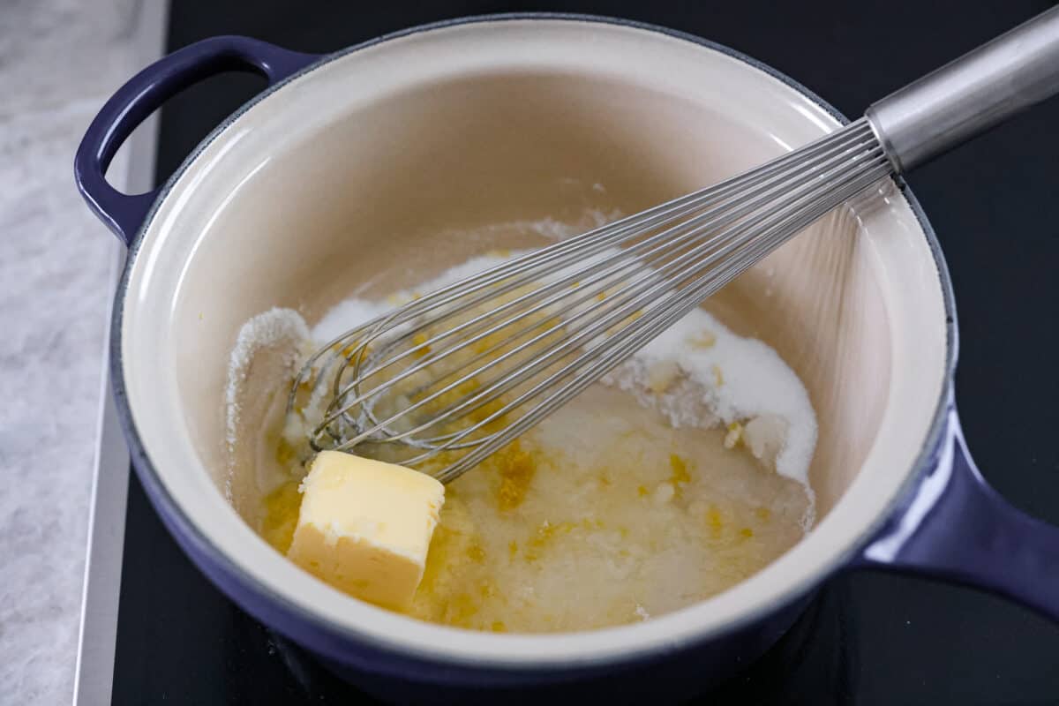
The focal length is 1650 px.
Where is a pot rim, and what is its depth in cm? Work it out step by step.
Location: (503, 661)
Endpoints: (122, 425), (954, 368)
Apparent span = √((954 − 122)² + (425 − 368)²) = 834 px
Real span ≈ 18.9 cm
Depth = focal length × real span ÷ apparent span = 1650 × 18.9 ÷ 834 = 37.4 cm
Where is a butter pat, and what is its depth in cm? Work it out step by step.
Location: (365, 527)
Endpoints: (319, 453), (409, 604)
Apparent span = √((409 − 319)² + (604 − 453)²) = 176 px
Real span ≈ 4.4 cm
Depth = focal length × real span ÷ apparent span = 1650 × 4.4 ÷ 176 = 41.3 cm
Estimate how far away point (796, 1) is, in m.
0.575
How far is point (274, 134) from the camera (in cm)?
45.7
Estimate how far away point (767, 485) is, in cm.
47.1
